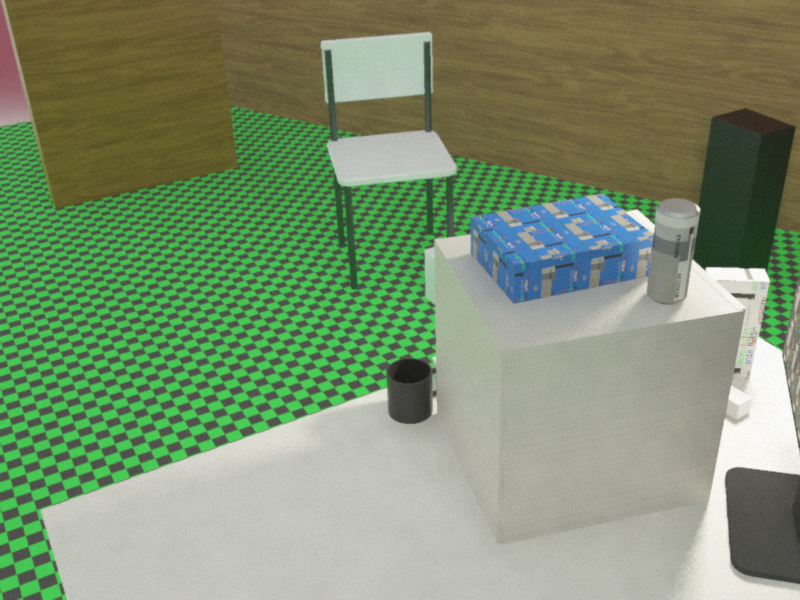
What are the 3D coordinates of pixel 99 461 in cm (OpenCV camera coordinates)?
(-89.0, 47.8, 271.7)

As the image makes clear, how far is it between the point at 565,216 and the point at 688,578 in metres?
0.53

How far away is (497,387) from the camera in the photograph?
1190mm

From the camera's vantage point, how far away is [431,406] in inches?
61.70

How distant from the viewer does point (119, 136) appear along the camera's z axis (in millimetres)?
4249

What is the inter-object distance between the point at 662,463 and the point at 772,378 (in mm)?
441

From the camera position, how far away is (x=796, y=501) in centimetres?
131.8

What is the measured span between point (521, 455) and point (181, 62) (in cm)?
347.6

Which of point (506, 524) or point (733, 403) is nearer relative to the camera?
point (506, 524)

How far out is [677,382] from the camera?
1239 mm

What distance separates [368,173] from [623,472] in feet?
7.20

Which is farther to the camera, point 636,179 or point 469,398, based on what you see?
point 636,179

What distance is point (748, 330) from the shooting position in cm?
158.2

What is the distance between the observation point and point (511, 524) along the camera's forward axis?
51.12 inches

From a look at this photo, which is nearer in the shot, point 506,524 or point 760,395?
point 506,524

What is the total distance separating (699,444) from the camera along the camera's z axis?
4.298ft

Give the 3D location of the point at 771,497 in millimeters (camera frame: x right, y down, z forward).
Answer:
(552, 293, 1364)
